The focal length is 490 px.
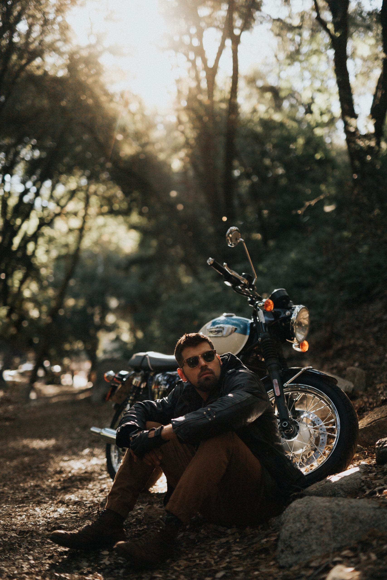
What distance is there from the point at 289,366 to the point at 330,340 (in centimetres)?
108

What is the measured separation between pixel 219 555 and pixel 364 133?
6352 millimetres

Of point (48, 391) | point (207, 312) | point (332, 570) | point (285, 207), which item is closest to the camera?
point (332, 570)

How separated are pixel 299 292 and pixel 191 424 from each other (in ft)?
20.6

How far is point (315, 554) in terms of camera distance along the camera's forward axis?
238 cm

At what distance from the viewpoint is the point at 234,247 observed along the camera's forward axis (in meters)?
12.6

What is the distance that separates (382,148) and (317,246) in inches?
92.1

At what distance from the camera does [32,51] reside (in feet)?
31.9

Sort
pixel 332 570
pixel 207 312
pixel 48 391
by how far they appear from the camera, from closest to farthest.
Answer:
pixel 332 570
pixel 207 312
pixel 48 391

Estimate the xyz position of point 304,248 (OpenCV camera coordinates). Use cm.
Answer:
(215, -81, 951)

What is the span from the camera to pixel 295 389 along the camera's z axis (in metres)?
3.62

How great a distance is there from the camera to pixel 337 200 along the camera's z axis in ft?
31.4

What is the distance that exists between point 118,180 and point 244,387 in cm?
1367

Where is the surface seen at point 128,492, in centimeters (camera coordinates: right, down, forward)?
(-40, 126, 304)

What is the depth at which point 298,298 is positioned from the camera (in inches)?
338

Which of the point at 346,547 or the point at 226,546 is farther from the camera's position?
the point at 226,546

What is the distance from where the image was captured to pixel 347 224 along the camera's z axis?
761 centimetres

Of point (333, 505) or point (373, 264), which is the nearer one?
point (333, 505)

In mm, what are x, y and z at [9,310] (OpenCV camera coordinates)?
(-6466, 714, 17219)

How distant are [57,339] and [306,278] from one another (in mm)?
19688

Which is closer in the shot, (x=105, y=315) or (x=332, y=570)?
(x=332, y=570)

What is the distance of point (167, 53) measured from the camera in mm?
10758

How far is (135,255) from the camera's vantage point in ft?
83.0
